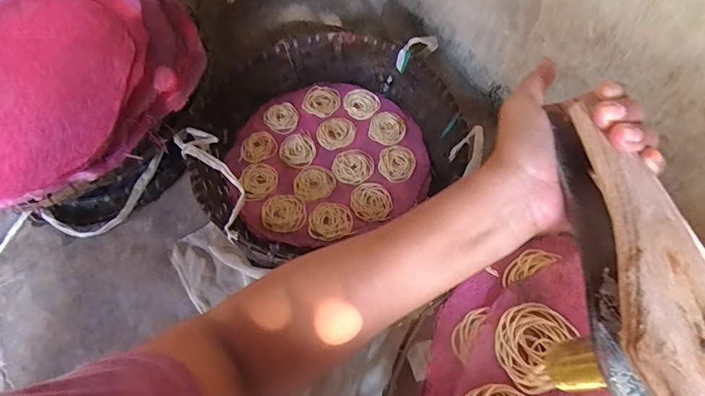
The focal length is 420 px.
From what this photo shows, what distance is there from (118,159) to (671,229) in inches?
25.17

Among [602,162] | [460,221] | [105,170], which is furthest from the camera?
[105,170]

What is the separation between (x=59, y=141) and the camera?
0.595 meters

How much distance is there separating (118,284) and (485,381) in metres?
0.576

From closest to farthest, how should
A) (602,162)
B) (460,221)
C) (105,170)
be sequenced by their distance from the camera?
(602,162), (460,221), (105,170)

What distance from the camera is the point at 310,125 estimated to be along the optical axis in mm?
793

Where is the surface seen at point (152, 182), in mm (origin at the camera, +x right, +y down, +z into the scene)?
(-344, -27, 721)

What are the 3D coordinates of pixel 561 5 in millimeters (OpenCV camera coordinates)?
(294, -270, 590)

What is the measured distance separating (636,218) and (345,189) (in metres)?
0.528

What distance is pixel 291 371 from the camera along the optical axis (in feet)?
0.920

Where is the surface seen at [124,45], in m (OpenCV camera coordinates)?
(-0.353, -0.236, 0.651)

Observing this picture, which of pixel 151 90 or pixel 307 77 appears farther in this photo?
pixel 307 77

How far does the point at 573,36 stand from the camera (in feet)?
1.951

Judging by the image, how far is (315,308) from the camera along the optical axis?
274 millimetres

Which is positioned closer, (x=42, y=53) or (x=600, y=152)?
(x=600, y=152)

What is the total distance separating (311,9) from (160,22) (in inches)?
16.20

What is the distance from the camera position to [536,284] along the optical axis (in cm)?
38.7

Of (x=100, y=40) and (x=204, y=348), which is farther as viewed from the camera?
(x=100, y=40)

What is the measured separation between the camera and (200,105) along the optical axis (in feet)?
2.361

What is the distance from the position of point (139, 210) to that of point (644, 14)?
0.777 meters

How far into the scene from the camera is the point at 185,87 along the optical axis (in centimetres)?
65.7

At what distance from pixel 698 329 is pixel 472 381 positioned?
0.616 ft

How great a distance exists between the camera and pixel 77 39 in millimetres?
666
